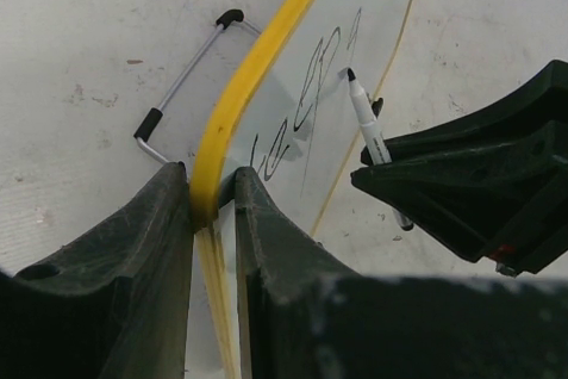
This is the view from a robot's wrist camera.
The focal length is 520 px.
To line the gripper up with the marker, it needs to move eleven centimetres right.
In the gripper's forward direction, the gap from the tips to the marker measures seven centimetres.
